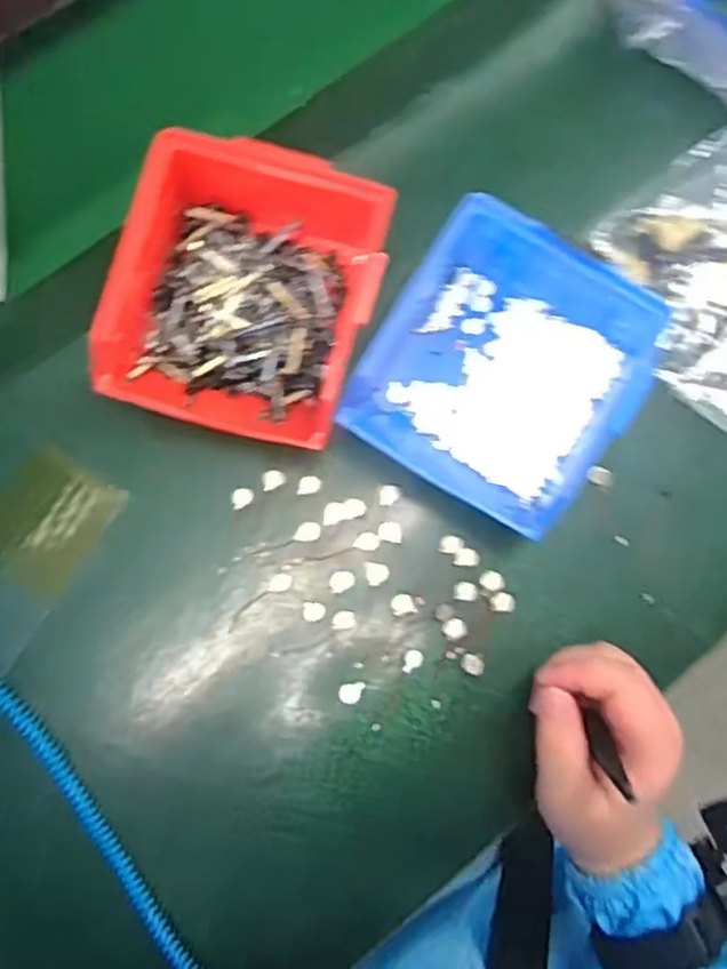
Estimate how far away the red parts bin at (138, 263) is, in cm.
40.6
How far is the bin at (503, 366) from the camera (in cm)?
40.7
